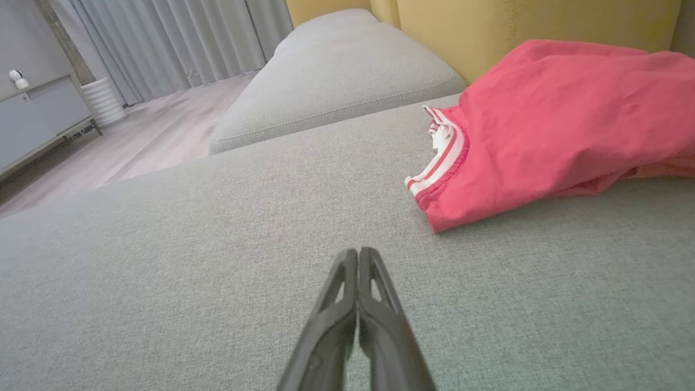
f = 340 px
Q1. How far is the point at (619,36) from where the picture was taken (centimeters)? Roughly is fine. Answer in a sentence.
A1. In this image, the depth of the point at (619,36) is roughly 56 centimeters.

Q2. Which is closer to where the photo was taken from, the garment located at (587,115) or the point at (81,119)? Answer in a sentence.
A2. From the camera's viewpoint, the closer of the garment located at (587,115) and the point at (81,119) is the garment located at (587,115).

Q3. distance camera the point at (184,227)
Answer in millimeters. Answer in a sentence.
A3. Relative to the camera, the point at (184,227) sits at a depth of 306 millimeters.

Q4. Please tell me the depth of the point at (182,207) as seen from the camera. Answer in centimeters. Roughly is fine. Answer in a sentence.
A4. The range from the camera to the point at (182,207) is 34 centimeters.

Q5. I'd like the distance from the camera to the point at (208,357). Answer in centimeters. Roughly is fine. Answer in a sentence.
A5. Relative to the camera, the point at (208,357) sits at a depth of 19 centimeters.

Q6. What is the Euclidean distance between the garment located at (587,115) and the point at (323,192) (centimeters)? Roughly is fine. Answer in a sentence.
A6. The garment located at (587,115) and the point at (323,192) are 20 centimeters apart.

